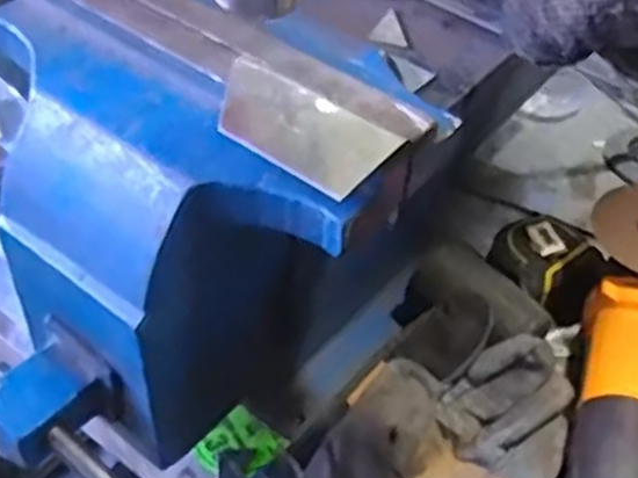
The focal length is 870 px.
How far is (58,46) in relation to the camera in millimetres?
473

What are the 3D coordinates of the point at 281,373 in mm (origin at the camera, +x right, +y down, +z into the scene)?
(-27, 94, 611)

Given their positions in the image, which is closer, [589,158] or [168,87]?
[168,87]

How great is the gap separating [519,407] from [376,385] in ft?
0.33

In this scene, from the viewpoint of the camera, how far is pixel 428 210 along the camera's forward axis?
739 millimetres

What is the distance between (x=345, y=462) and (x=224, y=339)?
0.365 ft

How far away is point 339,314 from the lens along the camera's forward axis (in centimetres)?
64.9

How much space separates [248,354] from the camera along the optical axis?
587 mm

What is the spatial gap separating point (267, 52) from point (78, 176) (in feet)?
0.38

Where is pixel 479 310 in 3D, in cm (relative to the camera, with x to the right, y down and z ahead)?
(10.6, 4.7, 57.2)

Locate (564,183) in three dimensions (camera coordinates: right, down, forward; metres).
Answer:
(0.228, -0.051, 0.807)

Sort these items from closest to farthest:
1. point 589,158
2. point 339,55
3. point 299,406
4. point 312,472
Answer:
point 339,55 → point 312,472 → point 299,406 → point 589,158

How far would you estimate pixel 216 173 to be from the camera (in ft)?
1.35

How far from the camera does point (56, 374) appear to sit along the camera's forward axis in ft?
1.55

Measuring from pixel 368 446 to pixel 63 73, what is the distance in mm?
293

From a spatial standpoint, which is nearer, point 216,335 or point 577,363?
point 216,335

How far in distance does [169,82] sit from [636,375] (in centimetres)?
37.0

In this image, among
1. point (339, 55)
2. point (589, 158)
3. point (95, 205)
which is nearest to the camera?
point (95, 205)

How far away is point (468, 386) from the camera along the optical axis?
596 millimetres

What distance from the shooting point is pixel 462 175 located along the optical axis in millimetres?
824

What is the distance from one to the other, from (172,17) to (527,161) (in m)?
0.47

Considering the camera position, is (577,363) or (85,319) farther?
(577,363)

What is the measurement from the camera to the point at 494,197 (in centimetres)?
81.0
